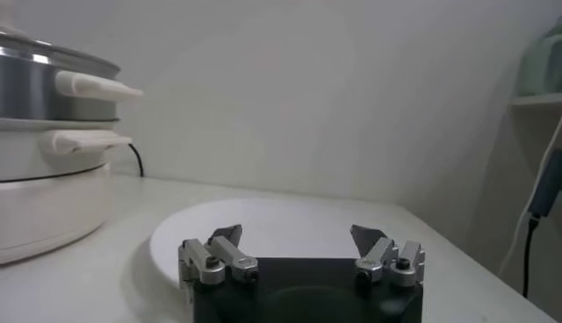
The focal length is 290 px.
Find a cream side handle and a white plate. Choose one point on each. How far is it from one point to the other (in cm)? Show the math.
Cream side handle: at (76, 84), depth ≈ 28.6 cm
White plate: at (299, 228), depth ≈ 45.1 cm
Difference in the image plane ≈ 29.0 cm
Depth difference = 45.1 − 28.6 = 16.5 cm
Total distance = √(difference in the image plane² + depth difference²) = √(29.0² + 16.5²) = 33.4 cm
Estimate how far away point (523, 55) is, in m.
0.668
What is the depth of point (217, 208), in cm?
44.1
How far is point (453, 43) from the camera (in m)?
0.654
